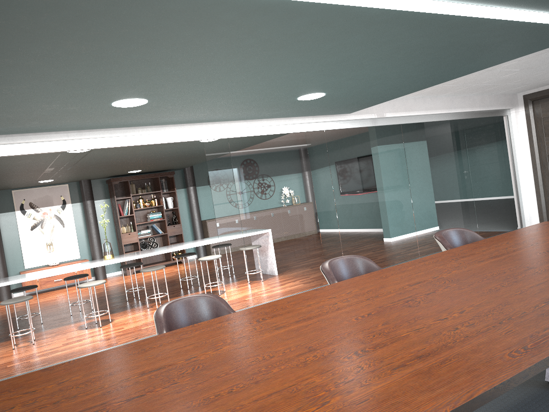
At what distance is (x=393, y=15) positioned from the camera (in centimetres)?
234

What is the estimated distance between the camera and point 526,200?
747 centimetres

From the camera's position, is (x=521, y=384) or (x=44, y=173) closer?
(x=521, y=384)

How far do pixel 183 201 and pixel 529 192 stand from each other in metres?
6.93

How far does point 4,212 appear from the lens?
29.4 ft

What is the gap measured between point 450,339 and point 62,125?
3372 millimetres

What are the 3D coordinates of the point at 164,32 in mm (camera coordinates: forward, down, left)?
(2102, -764, 487)

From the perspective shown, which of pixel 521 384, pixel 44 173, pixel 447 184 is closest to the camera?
pixel 521 384

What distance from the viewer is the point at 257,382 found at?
1.44 m

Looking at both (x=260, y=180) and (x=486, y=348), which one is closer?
(x=486, y=348)

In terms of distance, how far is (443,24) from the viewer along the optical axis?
2611 millimetres

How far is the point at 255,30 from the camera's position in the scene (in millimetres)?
2254

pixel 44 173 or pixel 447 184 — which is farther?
pixel 44 173

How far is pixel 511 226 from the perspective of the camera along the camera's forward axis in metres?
7.38

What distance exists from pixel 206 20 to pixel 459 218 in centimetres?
565

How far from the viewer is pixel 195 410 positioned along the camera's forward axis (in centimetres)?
131

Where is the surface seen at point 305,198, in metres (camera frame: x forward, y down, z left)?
(5.42, -0.09, -0.35)

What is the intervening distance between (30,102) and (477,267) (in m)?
2.80

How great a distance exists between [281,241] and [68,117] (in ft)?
8.39

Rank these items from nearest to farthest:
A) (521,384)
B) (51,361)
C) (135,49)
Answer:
(135,49) → (521,384) → (51,361)

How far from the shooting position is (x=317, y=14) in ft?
7.10

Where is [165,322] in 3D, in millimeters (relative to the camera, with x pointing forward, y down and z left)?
(2413, 592, 554)

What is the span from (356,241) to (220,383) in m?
4.46
